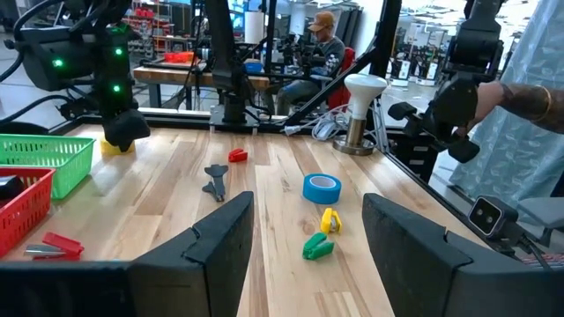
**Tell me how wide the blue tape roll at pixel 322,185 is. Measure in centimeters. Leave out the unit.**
5.9

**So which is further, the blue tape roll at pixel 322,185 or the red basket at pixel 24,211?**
blue tape roll

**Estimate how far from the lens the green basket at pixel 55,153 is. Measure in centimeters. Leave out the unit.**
45.7

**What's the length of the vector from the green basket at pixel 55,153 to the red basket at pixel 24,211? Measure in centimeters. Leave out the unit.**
17.5

